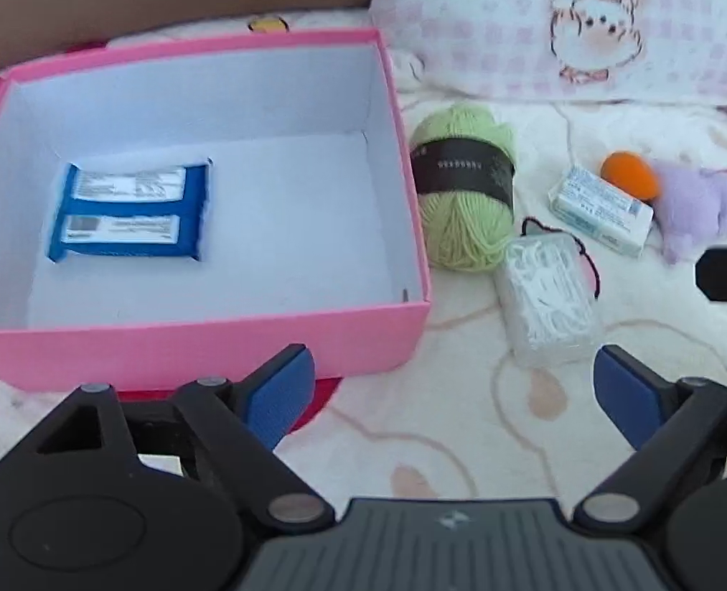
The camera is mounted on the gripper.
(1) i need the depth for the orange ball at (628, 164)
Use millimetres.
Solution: 382
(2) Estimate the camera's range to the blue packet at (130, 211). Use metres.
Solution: 0.358
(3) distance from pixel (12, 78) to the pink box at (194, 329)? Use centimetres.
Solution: 25.4
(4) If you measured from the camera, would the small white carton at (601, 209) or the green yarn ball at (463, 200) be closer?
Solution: green yarn ball
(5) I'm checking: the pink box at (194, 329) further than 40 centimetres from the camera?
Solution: No.
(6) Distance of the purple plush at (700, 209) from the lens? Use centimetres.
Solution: 36.7
